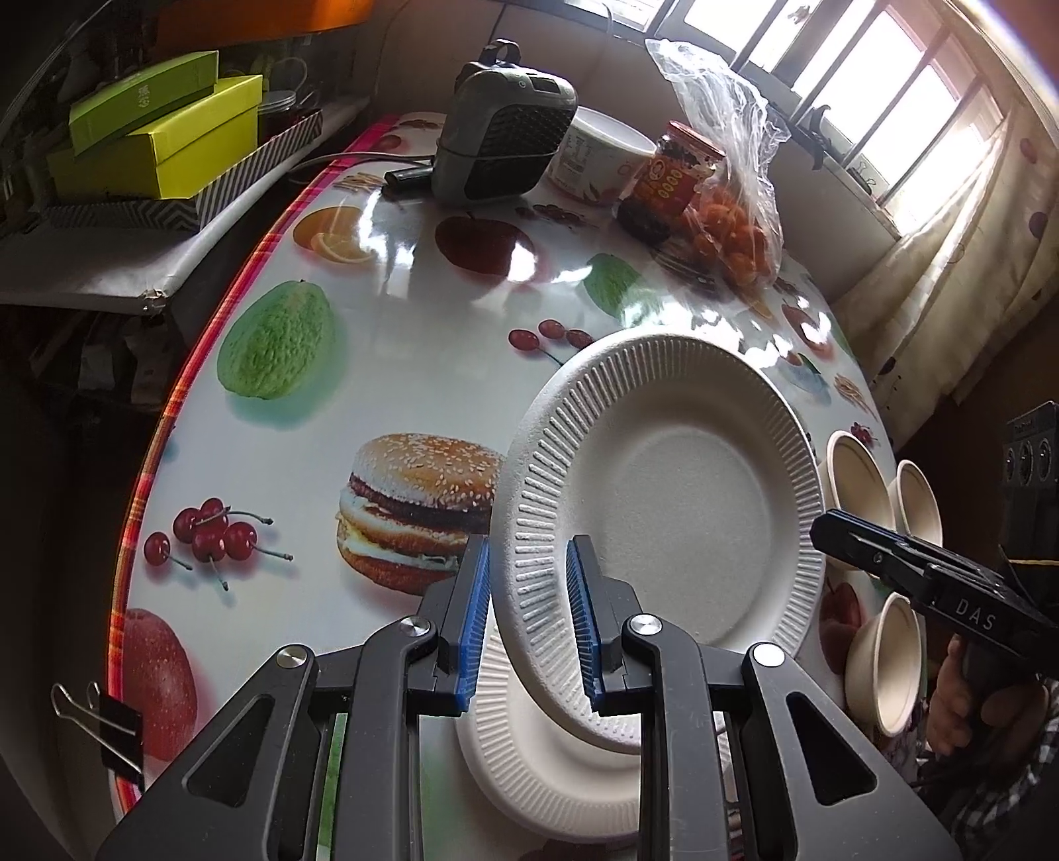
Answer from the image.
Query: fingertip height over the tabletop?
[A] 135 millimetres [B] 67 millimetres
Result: B
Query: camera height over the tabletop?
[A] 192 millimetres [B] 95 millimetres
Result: A
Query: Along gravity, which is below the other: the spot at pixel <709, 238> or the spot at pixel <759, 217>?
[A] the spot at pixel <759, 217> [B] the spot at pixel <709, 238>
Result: B
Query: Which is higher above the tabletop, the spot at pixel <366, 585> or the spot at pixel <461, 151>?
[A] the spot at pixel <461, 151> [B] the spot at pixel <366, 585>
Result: A
